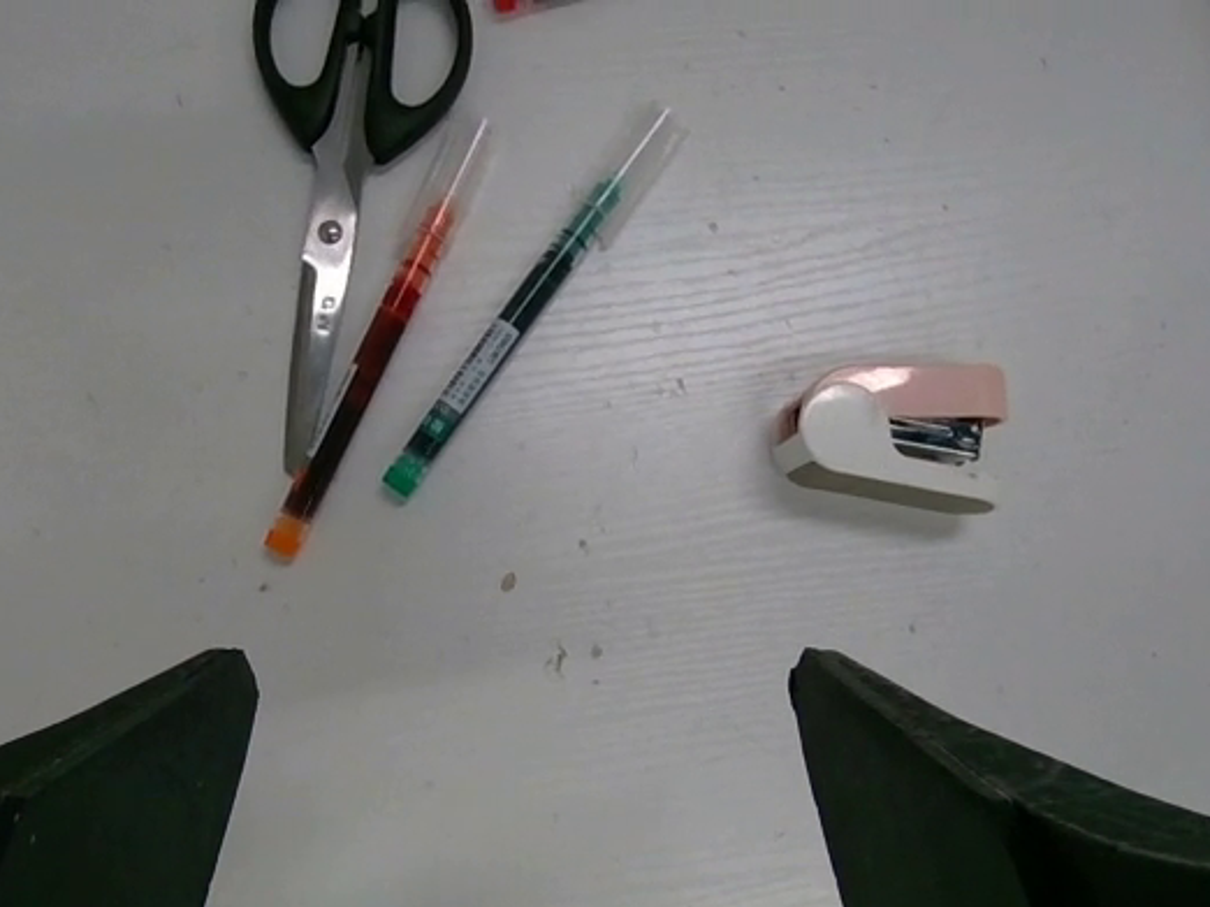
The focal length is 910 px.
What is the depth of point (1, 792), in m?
0.086
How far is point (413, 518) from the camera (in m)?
0.265
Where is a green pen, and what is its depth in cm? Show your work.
Position in the image: (631, 172)
Edge pixels: (400, 495), (672, 113)
Apparent size = √((672 - 400)² + (495 - 113)²) = 469 px
Real size ≈ 14.5 cm
Depth = focal length × real size / apparent size = 910 × 14.5 / 469 = 28.1 cm
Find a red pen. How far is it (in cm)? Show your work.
Position in the image: (450, 184)
Edge pixels: (282, 563), (479, 122)
Apparent size = √((479 - 282)² + (563 - 122)²) = 483 px
Real size ≈ 14.4 cm
Depth = focal length × real size / apparent size = 910 × 14.4 / 483 = 27.1 cm
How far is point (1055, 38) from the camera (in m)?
0.291
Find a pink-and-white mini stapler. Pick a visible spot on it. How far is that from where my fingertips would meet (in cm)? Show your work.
Where the fingertips would meet: pixel (522, 668), depth ≈ 14.9 cm
Pink-and-white mini stapler: pixel (879, 430), depth ≈ 25.1 cm
Forward = object depth - fingertip depth = 25.1 - 14.9 = 10.2 cm
Right of the fingertips ≈ 9.5 cm
Down from the fingertips ≈ -5.5 cm
Straight-line distance = √(forward² + right² + down²) = √(10.2² + 9.5² + (-5.5)²) = 15.0 cm
